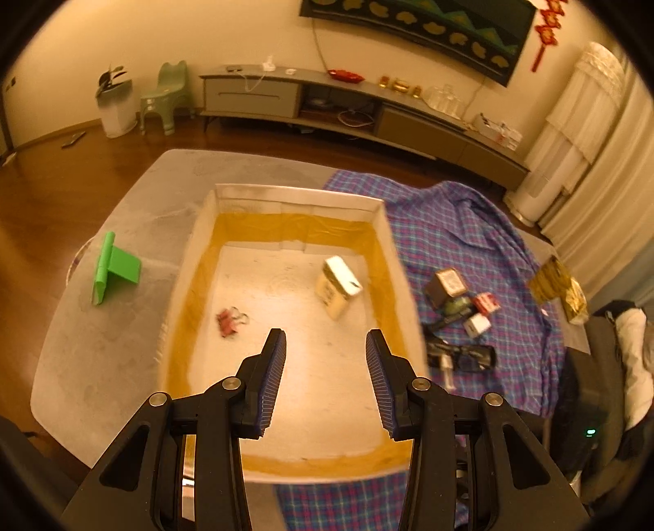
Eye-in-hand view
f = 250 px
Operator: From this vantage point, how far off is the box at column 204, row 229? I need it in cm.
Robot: Maybe 26.2 cm.
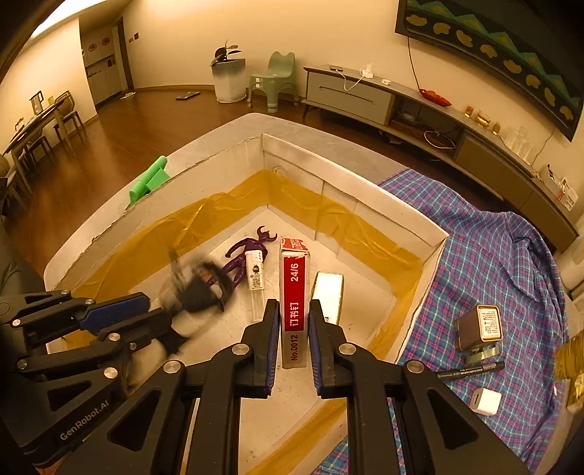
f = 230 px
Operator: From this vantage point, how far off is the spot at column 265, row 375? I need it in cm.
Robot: Maybe 6.8 cm.
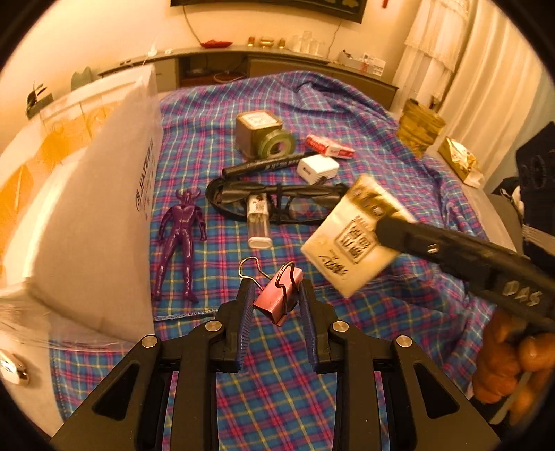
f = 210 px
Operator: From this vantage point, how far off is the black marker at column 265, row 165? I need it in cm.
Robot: Maybe 23.6 cm.
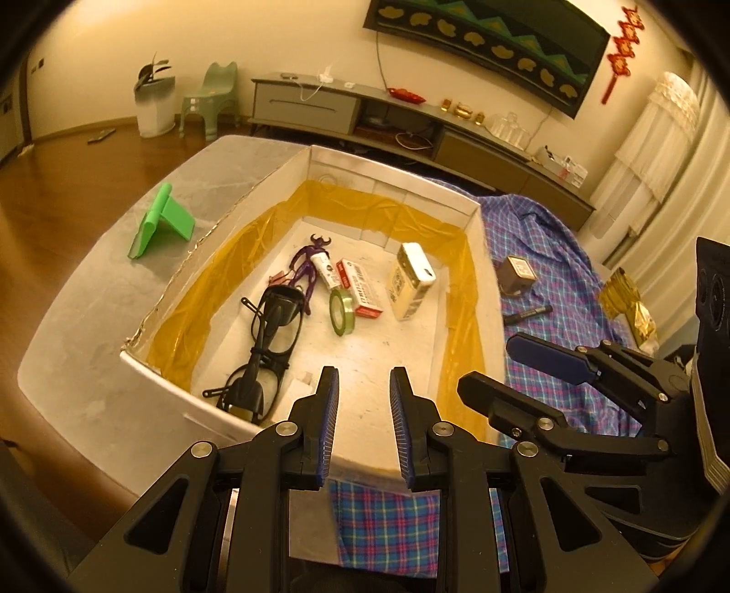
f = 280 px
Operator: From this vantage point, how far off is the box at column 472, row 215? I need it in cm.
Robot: Maybe 31.2 cm.
